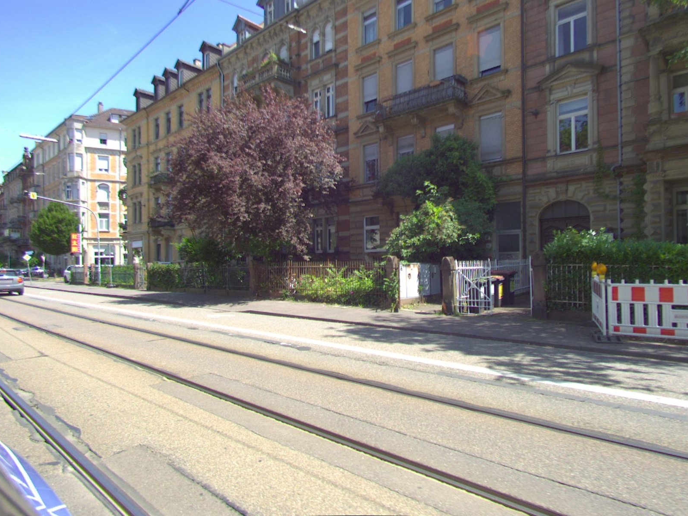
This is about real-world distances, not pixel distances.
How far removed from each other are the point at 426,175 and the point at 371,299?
6.10 metres

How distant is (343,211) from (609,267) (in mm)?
15328

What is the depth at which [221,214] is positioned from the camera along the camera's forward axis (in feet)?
61.3

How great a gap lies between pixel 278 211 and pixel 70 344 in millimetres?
9644

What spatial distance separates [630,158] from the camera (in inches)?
538

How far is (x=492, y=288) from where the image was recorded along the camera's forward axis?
12.3 meters

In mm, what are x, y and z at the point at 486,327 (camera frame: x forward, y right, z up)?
(9102, 3067, -1461)

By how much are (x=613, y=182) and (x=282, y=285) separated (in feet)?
41.0

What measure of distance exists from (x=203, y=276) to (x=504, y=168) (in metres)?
14.7

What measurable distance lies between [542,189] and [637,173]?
124 inches

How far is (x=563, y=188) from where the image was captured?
15207 millimetres

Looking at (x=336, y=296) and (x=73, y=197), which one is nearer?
(x=336, y=296)

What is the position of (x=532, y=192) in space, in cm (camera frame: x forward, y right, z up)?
(1609, 724, 242)

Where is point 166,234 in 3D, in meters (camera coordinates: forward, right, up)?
(36.69, -14.86, 1.94)

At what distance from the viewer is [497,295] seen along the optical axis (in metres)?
12.7

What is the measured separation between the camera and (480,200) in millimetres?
16585

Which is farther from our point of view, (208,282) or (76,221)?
(76,221)

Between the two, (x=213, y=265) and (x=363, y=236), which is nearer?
(x=213, y=265)

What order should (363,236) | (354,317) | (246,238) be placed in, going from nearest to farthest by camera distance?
(354,317) → (246,238) → (363,236)

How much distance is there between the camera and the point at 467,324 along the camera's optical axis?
9701mm

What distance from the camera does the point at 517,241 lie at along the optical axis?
16.7 meters

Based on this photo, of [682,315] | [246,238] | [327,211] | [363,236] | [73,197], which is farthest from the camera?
[73,197]

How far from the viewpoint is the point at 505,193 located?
16817 mm
